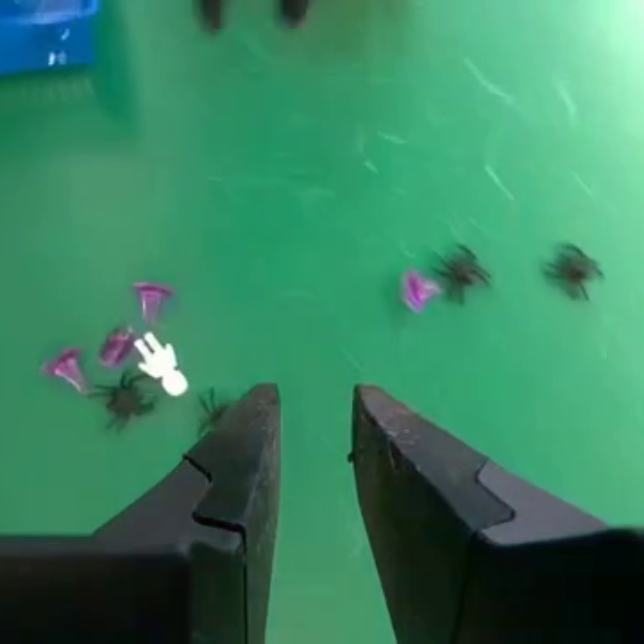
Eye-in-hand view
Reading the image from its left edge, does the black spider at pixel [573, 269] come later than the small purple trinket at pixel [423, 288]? Yes.
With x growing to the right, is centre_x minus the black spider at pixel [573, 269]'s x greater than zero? No.
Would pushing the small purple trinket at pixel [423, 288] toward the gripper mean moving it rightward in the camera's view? No.
